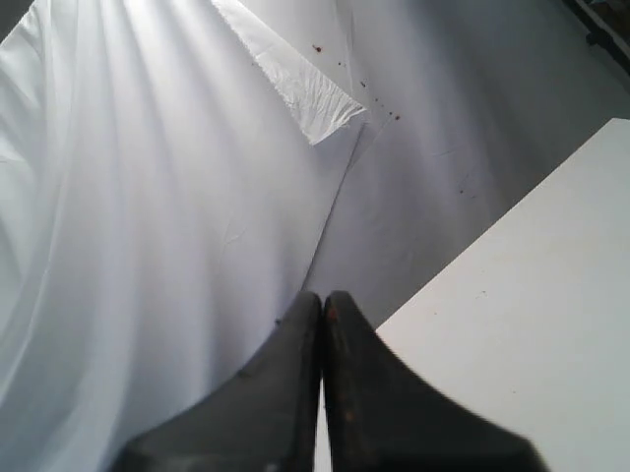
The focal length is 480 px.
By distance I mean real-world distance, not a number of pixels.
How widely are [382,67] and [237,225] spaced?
1.767 ft

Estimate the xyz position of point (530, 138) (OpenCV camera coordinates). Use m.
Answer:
(0.524, -0.193, 1.190)

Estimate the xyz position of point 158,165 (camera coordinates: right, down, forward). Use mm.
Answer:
(-389, -129, 1216)

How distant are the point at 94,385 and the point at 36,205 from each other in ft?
1.661

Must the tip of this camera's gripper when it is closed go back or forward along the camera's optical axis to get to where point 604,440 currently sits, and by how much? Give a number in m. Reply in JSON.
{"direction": "forward", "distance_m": 0.215}

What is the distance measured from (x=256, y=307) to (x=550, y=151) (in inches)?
33.17

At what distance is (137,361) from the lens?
51.67 inches

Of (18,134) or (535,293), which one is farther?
(18,134)

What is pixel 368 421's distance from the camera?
62mm

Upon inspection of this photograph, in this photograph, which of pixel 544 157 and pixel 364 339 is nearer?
pixel 364 339

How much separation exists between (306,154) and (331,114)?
11.8 centimetres

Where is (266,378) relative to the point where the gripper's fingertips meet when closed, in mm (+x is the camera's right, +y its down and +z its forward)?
(-9, -8, -43)

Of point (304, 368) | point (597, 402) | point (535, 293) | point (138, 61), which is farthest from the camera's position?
point (138, 61)

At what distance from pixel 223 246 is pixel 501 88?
795 millimetres

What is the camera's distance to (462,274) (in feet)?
2.164

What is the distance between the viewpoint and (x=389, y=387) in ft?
0.240

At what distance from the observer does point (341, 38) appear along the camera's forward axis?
117.4 cm

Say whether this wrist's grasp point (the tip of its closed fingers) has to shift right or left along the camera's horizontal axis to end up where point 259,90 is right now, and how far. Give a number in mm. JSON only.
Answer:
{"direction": "left", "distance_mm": 138}

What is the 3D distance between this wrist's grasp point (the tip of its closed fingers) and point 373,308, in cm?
120.2

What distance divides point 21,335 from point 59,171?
45.8cm

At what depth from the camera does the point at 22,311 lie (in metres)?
1.286

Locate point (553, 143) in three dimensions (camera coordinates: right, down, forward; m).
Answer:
(0.580, -0.180, 1.189)

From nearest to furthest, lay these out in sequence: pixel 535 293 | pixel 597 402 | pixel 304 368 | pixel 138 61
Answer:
pixel 304 368
pixel 597 402
pixel 535 293
pixel 138 61

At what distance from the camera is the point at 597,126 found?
3.865 ft

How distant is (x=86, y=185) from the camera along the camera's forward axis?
1211mm

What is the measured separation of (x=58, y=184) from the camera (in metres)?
1.217

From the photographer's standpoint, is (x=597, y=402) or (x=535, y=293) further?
(x=535, y=293)
